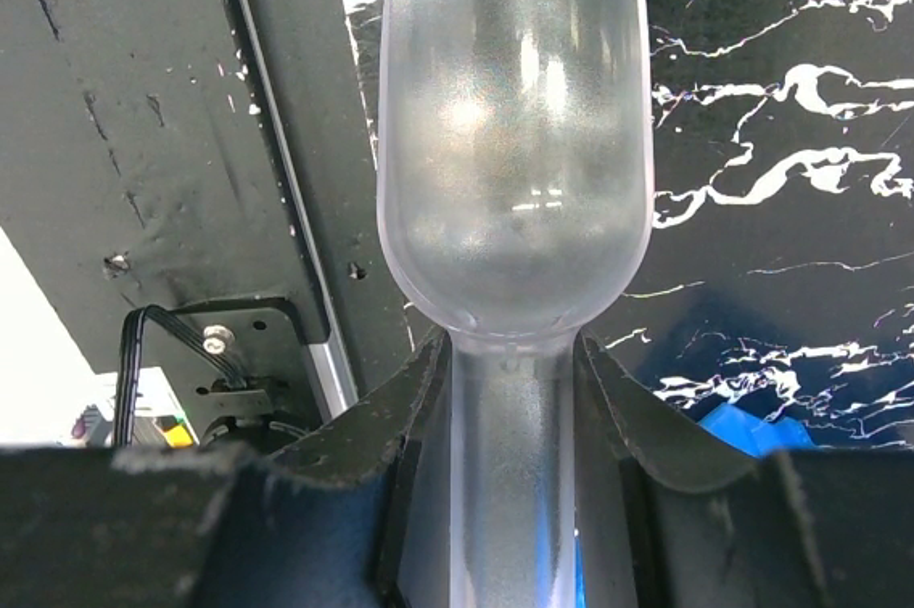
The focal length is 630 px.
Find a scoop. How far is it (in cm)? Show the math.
Pixel: (517, 182)
Edge pixels: (383, 246), (646, 246)
Apparent size = 646 − 383 = 263 px
Real size ≈ 5.5 cm
Distance from the camera = focal length × real size / apparent size = 630 × 5.5 / 263 = 13.2 cm
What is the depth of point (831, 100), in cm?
26.4
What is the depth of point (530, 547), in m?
0.127
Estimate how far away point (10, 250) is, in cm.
26.9
